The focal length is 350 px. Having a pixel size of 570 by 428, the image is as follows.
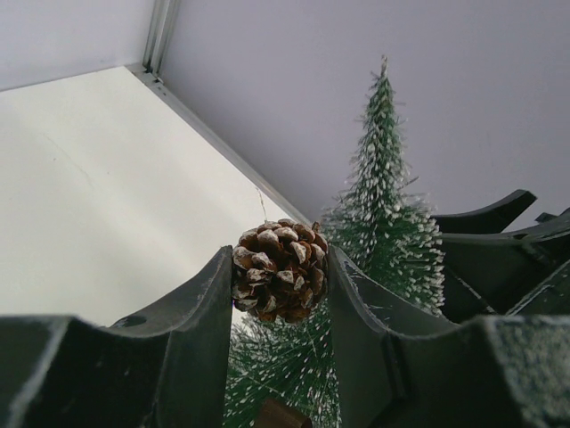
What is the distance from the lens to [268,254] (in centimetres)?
13.4

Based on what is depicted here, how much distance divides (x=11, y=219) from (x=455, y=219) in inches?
19.31

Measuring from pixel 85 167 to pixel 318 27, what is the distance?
0.416 metres

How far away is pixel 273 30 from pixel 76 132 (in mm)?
358

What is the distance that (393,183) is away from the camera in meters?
0.165

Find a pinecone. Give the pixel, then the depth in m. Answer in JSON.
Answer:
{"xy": [280, 270], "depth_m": 0.132}

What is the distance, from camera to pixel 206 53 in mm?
671

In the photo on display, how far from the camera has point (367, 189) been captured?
0.168 metres

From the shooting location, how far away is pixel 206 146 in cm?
65.1

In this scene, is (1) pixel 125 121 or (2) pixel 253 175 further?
(2) pixel 253 175

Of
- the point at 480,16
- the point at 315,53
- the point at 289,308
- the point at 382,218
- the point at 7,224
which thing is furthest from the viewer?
the point at 315,53

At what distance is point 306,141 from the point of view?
652mm

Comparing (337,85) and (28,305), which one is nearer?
(28,305)

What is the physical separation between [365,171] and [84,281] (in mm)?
392

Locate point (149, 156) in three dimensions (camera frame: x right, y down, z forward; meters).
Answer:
(-0.230, -0.099, 0.573)

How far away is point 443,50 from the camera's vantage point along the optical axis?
479 mm

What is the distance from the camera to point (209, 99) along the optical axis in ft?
2.354

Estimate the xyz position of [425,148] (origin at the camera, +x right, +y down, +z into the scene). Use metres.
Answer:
(0.219, -0.109, 0.553)
